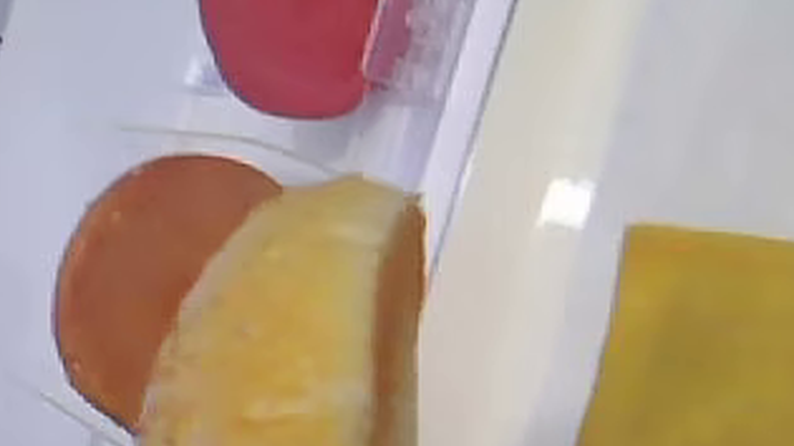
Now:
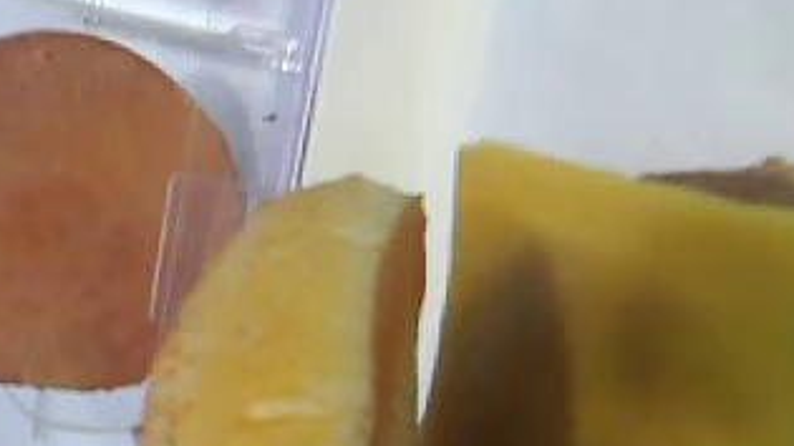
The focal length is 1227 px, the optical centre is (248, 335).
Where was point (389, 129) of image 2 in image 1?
[500, 251]
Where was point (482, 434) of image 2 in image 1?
[630, 430]
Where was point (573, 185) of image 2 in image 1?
[716, 252]
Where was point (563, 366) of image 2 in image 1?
[705, 373]
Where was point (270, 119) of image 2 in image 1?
hidden
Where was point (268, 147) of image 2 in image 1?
hidden
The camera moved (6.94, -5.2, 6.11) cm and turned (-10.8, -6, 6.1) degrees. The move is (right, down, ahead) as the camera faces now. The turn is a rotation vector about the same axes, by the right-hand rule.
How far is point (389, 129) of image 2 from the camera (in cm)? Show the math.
In image 1: (500, 251)
Lens distortion: small
Corrected for the turn = (500, 251) rotated by (10.8, 6, -6.1) degrees = (625, -28)
Shift in x = 625 - 389 = 236 px
Pixels from centre = 625 - 248 = 377 px
Depth = (focal length * move right - pixels from centre * move ahead) / shift = (1227 * 6.94 - 377 * 6.11) / 236 = (8515.38 - 2303.47) / 236 = 6211.91 / 236 = 26.3 cm
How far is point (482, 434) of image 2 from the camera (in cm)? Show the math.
In image 1: (630, 430)
Lens distortion: small
Corrected for the turn = (630, 430) rotated by (10.8, 6, -6.1) degrees = (775, 147)
Shift in x = 775 - 482 = 293 px
Pixels from centre = 775 - 248 = 527 px
Depth = (focal length * move right - pixels from centre * move ahead) / shift = (1227 * 6.94 - 527 * 6.11) / 293 = (8515.38 - 3219.97) / 293 = 5295.41 / 293 = 18.1 cm
